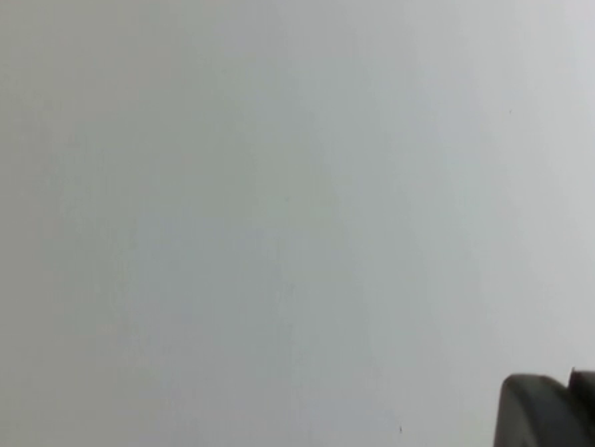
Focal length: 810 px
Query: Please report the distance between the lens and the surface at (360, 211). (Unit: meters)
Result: 0.573 m
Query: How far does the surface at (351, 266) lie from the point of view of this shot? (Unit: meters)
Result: 0.573 m
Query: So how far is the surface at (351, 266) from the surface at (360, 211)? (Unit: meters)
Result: 0.039 m
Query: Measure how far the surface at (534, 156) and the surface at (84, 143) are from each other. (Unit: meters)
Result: 0.332 m
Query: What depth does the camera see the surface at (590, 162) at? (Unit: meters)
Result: 0.640 m
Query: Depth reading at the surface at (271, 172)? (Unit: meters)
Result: 0.549 m
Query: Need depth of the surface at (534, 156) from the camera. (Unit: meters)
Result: 0.622 m
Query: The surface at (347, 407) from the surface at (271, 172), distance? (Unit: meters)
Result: 0.175 m
